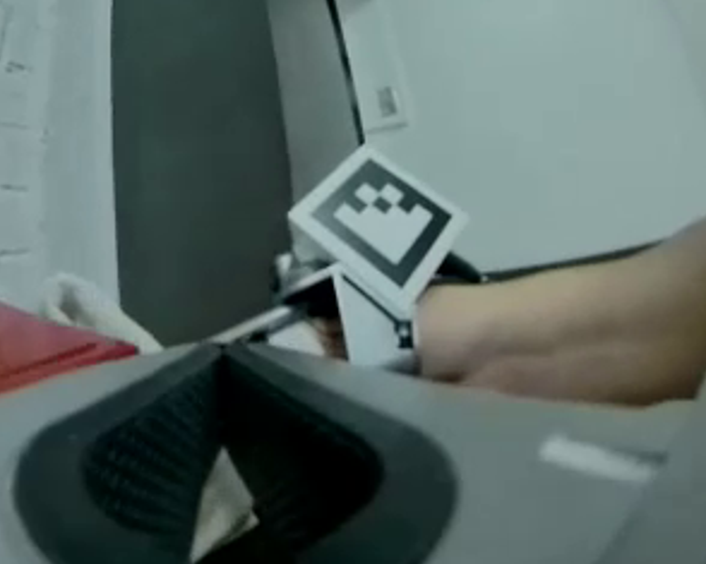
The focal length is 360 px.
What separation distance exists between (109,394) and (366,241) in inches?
4.35

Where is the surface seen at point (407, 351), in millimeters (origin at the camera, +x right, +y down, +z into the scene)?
(20, 26, 146)

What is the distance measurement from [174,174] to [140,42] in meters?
0.155

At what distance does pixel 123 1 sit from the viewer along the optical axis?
0.827 ft

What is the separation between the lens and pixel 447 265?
20.8cm

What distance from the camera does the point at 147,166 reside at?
292mm

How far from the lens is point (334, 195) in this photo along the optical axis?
16.0 cm

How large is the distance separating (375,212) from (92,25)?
1.120ft

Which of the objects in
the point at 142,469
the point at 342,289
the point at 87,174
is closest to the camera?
the point at 142,469

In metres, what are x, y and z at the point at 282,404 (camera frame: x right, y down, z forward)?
(-0.016, 0.030, 0.090)

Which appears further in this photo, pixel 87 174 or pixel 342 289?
pixel 87 174

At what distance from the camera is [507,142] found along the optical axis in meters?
2.249

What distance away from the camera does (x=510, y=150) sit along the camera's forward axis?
7.407 feet

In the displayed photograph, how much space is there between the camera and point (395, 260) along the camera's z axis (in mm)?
155

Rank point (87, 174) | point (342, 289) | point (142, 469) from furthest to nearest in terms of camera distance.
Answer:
point (87, 174), point (342, 289), point (142, 469)

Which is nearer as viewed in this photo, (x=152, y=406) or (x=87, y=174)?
(x=152, y=406)

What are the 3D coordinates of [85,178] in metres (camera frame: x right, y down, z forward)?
(-0.238, -0.084, 0.257)

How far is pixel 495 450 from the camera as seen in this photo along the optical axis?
0.220 ft

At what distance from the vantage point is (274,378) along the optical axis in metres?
0.096

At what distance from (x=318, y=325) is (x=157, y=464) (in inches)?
3.31

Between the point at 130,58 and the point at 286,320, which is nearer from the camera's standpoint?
the point at 286,320

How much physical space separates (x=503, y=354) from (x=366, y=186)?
0.096 meters

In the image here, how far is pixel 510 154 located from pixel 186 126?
2358 millimetres
